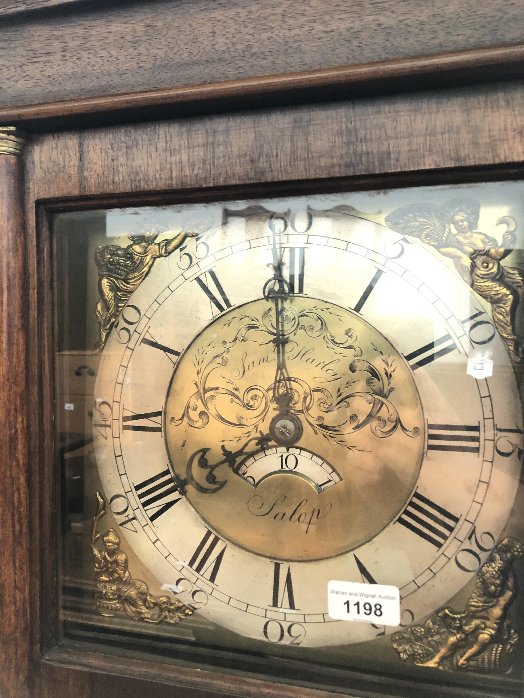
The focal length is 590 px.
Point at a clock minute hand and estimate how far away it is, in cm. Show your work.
Location: (282, 380)
Endpoints: (274, 233), (286, 444)
Apparent span = sqrt((286 - 274)**2 + (444 - 233)**2) = 211 px
Real span ~ 13.8 cm
Depth = focal length * real span / apparent span = 590 * 13.8 / 211 = 38.6 cm
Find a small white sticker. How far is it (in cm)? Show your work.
Location: (364, 602)
Endpoints: (328, 597), (400, 608)
Apparent span = sqrt((400 - 328)**2 + (608 - 597)**2) = 73 px
Real span ~ 4.6 cm
Depth = focal length * real span / apparent span = 590 * 4.6 / 73 = 37.2 cm
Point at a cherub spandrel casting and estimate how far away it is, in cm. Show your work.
Location: (129, 269)
Endpoints: (96, 348), (164, 221)
Apparent span = sqrt((164 - 96)**2 + (348 - 221)**2) = 144 px
Real span ~ 10.1 cm
Depth = focal length * real span / apparent span = 590 * 10.1 / 144 = 41.4 cm
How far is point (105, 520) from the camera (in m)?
0.416
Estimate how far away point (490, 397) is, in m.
0.353
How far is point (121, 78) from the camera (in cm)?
36.7
